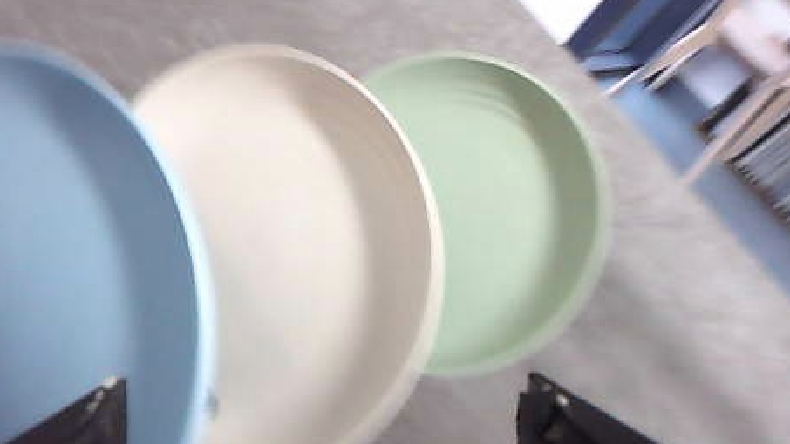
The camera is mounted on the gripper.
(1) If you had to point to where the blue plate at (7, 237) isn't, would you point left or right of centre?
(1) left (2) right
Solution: 2
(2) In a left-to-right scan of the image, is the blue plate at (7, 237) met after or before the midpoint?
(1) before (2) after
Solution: 1
